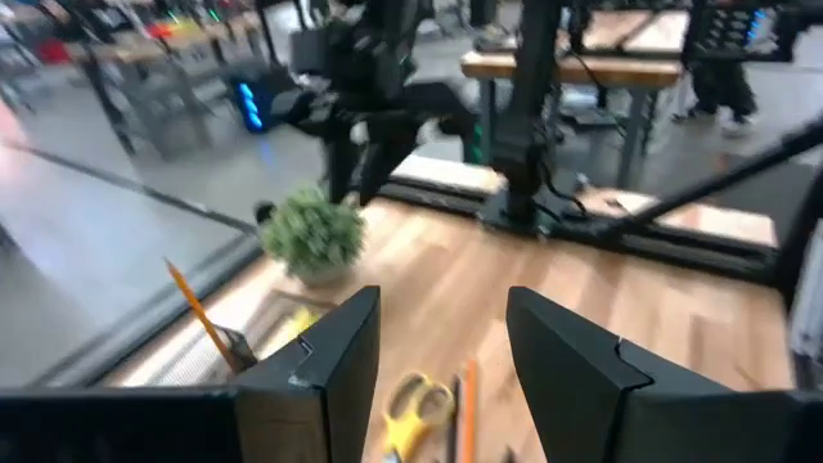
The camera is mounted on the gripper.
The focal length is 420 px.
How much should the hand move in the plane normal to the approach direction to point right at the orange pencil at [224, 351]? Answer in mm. 221 millimeters to the left; 221 millimeters down.
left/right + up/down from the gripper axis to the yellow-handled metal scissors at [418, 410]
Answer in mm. 7 millimeters to the left; 282 millimeters down.
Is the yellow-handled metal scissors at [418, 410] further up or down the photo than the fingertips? Down.
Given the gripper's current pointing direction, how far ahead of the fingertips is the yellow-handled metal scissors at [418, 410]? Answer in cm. About 26.7 centimeters.
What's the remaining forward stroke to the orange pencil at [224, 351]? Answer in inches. About 11.3 inches.
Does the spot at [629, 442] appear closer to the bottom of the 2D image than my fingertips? Yes.
